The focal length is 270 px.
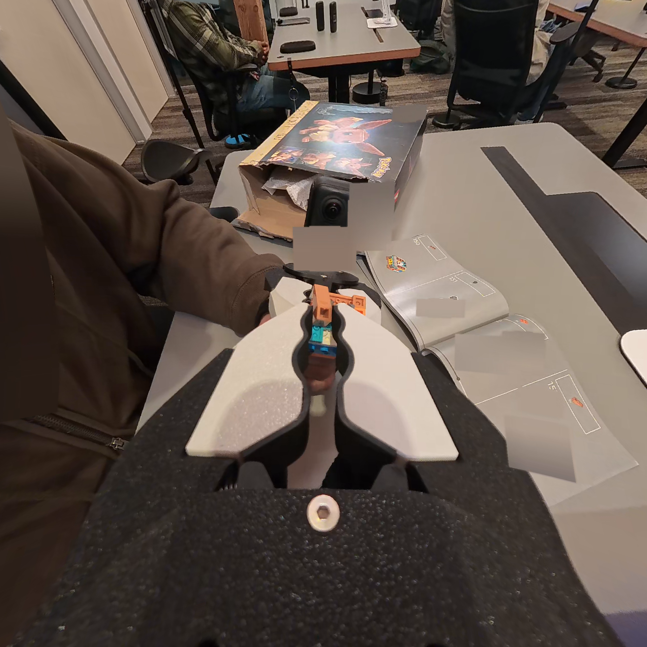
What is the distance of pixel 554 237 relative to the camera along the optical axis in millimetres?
418

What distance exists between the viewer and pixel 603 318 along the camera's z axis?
0.34m

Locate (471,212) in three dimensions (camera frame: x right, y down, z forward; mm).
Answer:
(252, -189, 463)

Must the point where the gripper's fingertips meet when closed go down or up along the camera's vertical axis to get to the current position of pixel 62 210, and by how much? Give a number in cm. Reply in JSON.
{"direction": "up", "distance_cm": 10.1}

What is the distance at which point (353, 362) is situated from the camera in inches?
3.58

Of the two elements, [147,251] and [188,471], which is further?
[147,251]

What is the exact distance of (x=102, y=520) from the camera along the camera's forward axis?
51mm

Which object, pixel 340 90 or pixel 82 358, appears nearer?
pixel 82 358

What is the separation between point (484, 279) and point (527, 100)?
217.8 centimetres

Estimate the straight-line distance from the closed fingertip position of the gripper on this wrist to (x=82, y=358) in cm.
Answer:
25.3

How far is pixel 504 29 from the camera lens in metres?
1.40

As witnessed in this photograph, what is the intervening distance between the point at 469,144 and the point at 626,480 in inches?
24.94

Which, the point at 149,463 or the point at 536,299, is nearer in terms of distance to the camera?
the point at 149,463

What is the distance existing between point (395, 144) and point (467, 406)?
51.2 centimetres

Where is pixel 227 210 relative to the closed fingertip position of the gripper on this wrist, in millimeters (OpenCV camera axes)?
(-178, -202, 359)

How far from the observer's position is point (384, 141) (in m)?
0.47

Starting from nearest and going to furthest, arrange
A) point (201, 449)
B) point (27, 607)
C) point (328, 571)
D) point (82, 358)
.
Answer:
1. point (328, 571)
2. point (201, 449)
3. point (27, 607)
4. point (82, 358)

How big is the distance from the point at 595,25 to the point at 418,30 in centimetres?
232.3

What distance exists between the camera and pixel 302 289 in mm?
205

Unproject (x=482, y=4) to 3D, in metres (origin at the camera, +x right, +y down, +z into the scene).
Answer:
(0.806, -1.613, 1.374)

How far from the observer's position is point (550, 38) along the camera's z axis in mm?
1482

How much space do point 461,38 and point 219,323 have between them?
2240 millimetres

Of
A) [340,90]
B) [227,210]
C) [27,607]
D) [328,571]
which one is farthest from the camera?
[340,90]

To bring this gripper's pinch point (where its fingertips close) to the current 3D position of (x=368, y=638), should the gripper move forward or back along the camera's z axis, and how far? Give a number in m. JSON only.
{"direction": "back", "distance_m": 0.107}

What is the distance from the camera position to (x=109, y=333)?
293 mm

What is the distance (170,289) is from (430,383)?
14.77 inches

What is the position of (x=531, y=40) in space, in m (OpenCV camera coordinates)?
(1.068, -1.449, 1.391)
